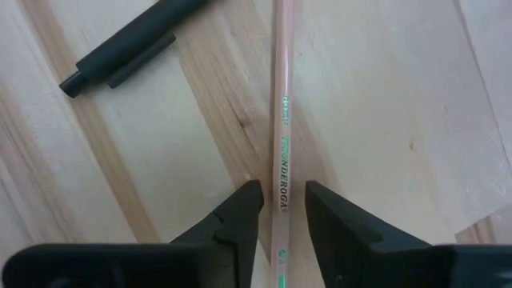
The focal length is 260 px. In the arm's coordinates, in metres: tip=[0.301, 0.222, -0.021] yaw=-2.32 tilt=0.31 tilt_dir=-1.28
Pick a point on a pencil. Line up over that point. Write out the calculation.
Pencil: at (282, 152)
Spot straight below the gripper: (283, 189)
Offset right in the picture ≈ -0.002 m
Offset up in the picture ≈ 0.017 m
Picture right, in the arm's axes = (cos(yaw), sin(yaw)) = (cos(-2.32), sin(-2.32)) = (-0.681, -0.732)
Picture up, in the arm's axes = (-sin(yaw), cos(yaw)) = (0.732, -0.681)
Move = offset right · picture right + offset up · picture up = -0.002 · (-0.681, -0.732) + 0.017 · (0.732, -0.681) = (0.014, -0.010) m
Target = tip + move = (0.301, 0.222) + (0.014, -0.010) = (0.315, 0.212) m
Distance to move = √(0.014² + (-0.010)²) = 0.017 m
Lined up already (within 0.02 m)? 0.017 < 0.02, so yes
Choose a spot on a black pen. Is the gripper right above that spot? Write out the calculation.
Black pen: at (127, 44)
Spot straight below the gripper: (283, 189)
Offset right in the picture ≈ -0.056 m
Offset up in the picture ≈ 0.054 m
Picture right, in the arm's axes = (cos(yaw), sin(yaw)) = (cos(-2.32), sin(-2.32)) = (-0.681, -0.732)
Picture up, in the arm's axes = (-sin(yaw), cos(yaw)) = (0.732, -0.681)
Move = offset right · picture right + offset up · picture up = -0.056 · (-0.681, -0.732) + 0.054 · (0.732, -0.681) = (0.078, 0.004) m
Target = tip + move = (0.301, 0.222) + (0.078, 0.004) = (0.379, 0.226) m
Distance to move = √(0.078² + 0.004²) = 0.078 m
Lined up (within 0.02 m)? 0.078 ≥ 0.02, so no
